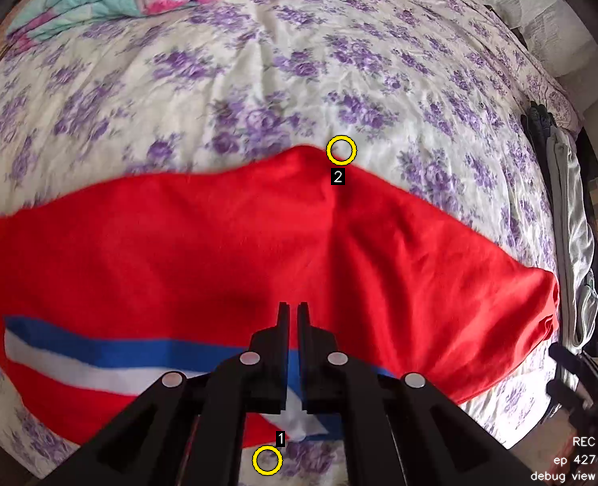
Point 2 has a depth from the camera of 178 mm.
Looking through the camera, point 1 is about 123 mm away.
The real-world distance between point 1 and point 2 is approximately 238 mm.
